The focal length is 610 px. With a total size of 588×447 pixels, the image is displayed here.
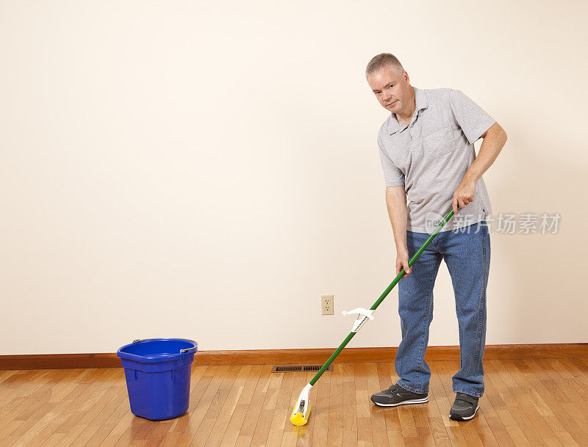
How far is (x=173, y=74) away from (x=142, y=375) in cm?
146

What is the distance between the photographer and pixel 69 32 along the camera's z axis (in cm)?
298

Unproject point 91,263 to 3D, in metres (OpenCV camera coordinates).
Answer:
(-1.04, 0.20, 3.11)

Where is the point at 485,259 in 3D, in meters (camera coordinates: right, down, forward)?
(0.72, 0.13, 2.28)

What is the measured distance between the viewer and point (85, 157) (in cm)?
306

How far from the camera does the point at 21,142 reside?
307cm

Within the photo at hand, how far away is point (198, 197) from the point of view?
10.00ft

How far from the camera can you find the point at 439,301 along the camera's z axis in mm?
3043

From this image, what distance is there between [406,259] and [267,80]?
3.87ft

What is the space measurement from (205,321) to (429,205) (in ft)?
4.55

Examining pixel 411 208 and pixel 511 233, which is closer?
pixel 411 208

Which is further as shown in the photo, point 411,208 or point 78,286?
point 78,286

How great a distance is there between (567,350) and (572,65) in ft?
4.56

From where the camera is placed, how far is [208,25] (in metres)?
2.95

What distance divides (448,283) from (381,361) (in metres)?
0.52

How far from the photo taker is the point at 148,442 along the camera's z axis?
2.21 metres

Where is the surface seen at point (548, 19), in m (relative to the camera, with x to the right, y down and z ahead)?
(1.21, -0.97, 2.88)

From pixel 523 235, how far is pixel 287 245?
117 centimetres

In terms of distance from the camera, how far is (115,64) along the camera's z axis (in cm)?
299

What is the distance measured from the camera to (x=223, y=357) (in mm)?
3094
